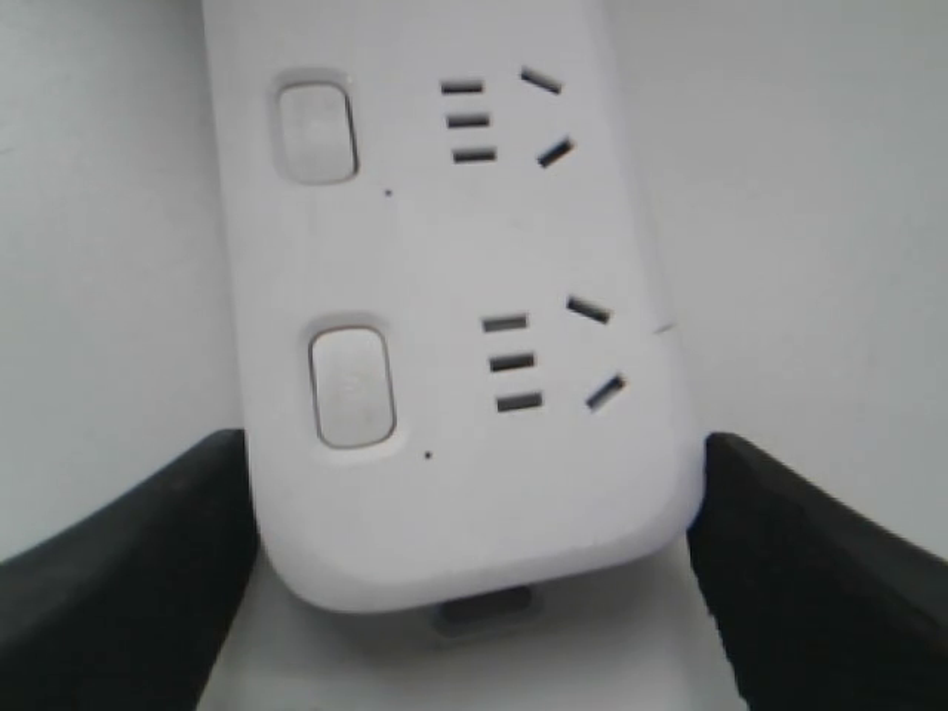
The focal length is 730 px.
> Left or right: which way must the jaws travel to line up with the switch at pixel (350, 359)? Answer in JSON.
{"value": "left"}
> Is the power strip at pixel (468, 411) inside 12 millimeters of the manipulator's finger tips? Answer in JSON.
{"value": false}
